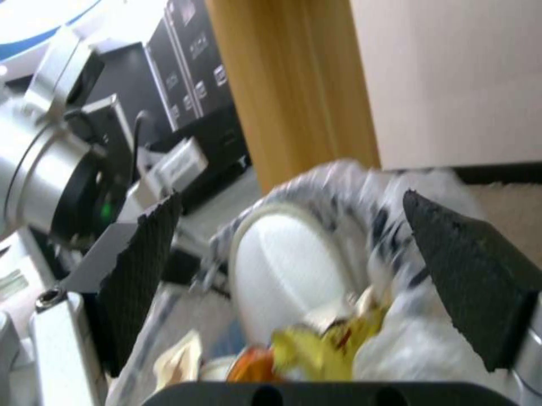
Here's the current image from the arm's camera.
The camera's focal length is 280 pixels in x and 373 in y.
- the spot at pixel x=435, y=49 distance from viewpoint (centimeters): 79.5
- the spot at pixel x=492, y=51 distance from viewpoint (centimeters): 70.2
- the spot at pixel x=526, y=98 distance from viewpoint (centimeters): 68.6
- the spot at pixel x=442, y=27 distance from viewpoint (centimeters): 76.2
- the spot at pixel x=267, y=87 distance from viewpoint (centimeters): 52.3
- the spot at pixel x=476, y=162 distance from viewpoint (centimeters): 82.1
